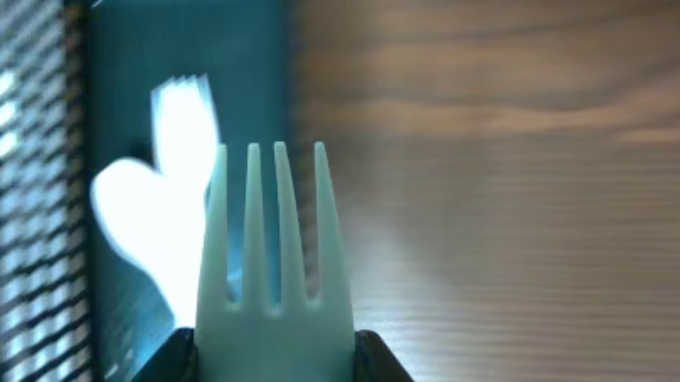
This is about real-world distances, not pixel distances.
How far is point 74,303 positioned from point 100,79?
114 millimetres

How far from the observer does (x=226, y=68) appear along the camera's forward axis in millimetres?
264

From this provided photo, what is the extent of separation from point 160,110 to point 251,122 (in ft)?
0.150

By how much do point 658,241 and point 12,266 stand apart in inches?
11.18

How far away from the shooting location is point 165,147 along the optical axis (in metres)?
0.257

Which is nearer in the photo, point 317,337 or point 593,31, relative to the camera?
point 317,337

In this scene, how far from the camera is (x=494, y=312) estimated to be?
0.275m

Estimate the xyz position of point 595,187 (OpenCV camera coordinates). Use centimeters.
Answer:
(11.5, -0.2, 26.5)

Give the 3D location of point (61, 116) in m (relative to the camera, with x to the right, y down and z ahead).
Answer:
(-0.131, -0.035, 0.242)

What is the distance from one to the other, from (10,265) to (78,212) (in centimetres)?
5.0

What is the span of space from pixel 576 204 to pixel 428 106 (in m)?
0.081

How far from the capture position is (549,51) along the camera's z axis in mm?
260

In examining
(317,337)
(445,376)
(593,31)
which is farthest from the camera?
(445,376)

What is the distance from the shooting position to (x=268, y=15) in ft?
0.857

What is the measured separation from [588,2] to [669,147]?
7.4 cm

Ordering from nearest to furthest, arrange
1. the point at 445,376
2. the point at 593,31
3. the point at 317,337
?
the point at 317,337 < the point at 593,31 < the point at 445,376

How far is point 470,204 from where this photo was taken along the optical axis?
0.885 feet

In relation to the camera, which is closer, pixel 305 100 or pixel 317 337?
pixel 317 337

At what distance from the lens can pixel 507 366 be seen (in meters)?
0.277

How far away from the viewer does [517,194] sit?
26.8cm

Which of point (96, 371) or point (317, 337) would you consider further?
point (96, 371)

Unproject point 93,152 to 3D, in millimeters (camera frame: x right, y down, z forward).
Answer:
(-127, -20, 268)

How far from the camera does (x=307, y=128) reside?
0.887 feet
